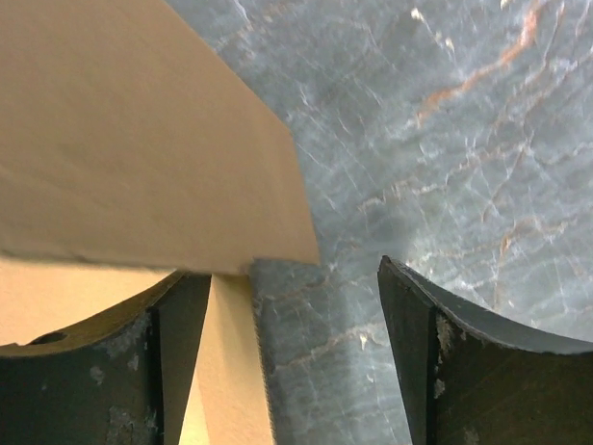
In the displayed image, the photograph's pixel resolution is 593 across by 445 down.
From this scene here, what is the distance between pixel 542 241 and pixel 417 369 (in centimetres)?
13.9

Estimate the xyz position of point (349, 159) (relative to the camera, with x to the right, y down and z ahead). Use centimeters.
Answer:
(3.1, -3.6, 21.5)

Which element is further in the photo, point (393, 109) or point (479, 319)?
point (393, 109)

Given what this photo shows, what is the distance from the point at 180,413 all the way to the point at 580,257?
0.684ft

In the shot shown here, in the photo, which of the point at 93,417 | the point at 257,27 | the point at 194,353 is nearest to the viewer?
the point at 93,417

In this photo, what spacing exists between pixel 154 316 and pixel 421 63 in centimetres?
19.2

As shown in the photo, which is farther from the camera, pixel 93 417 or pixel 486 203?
pixel 486 203

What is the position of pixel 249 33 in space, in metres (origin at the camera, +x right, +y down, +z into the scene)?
(-0.028, -0.113, 0.223)

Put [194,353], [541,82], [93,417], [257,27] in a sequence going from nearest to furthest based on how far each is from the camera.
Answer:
[93,417], [194,353], [541,82], [257,27]

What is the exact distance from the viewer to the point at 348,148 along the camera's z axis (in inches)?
8.48

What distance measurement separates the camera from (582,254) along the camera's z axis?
19.8cm

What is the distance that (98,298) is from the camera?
0.761 feet

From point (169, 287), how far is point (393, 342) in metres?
0.079

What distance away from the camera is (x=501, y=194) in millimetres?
204

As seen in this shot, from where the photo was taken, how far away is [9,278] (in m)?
0.241

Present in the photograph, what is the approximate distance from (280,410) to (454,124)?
0.193 metres

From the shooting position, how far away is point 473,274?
206mm

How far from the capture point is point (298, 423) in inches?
8.71

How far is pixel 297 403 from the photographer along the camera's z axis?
221 millimetres

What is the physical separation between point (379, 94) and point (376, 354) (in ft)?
0.486

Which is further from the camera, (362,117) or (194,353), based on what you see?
(362,117)

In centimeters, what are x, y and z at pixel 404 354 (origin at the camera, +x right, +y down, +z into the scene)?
(3.4, 4.2, 11.9)

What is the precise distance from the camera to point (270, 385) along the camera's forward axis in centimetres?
22.4
